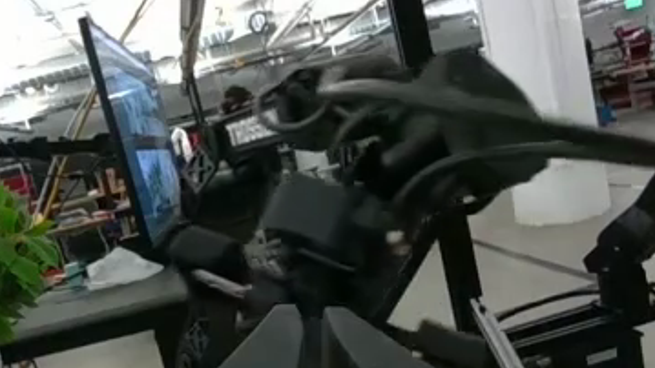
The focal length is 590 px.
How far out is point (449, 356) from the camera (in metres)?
0.276

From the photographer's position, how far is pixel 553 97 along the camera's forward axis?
11.211 feet

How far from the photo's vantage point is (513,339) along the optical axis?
2.783 feet

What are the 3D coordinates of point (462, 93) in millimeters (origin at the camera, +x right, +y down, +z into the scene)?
(63, -42, 294)

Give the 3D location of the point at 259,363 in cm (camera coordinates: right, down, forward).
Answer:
(-0.9, 2.4, 7.8)

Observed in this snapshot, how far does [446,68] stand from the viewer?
0.307 meters

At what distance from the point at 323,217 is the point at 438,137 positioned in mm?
70

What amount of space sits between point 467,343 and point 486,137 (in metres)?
0.096

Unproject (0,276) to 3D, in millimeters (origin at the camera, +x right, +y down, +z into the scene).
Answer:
(-313, 88, 528)

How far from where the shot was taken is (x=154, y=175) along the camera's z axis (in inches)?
45.45

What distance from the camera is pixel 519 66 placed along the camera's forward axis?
351.8 centimetres

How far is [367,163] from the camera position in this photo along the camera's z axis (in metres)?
0.328

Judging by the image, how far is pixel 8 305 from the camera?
0.540 m

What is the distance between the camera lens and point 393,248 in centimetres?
30.4

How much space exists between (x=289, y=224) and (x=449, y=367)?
100 mm
